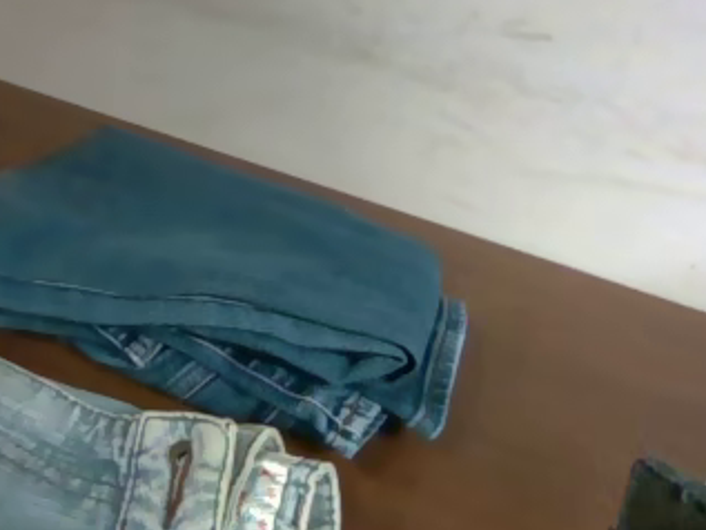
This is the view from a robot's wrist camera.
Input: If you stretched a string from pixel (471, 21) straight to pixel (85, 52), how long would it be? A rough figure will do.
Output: 0.35 m
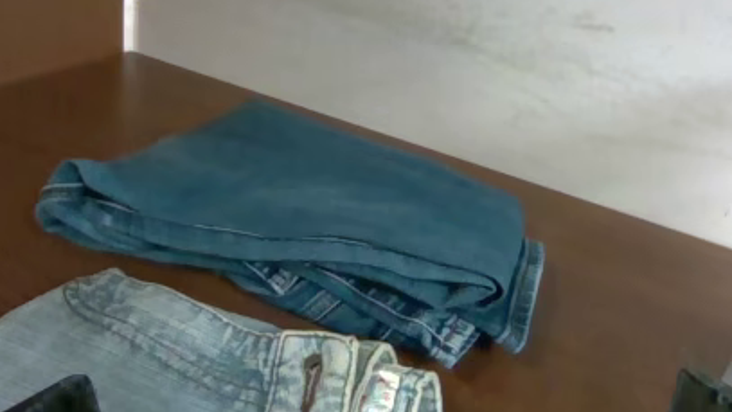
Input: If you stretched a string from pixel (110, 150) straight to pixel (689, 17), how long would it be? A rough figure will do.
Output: 0.52 m
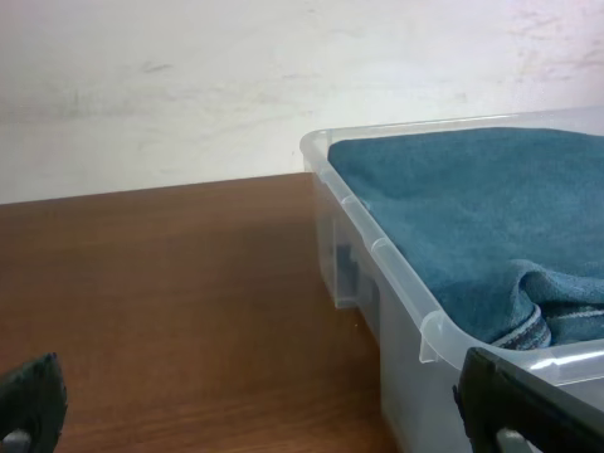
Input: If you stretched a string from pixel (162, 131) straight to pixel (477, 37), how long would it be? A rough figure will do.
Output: 0.47 m
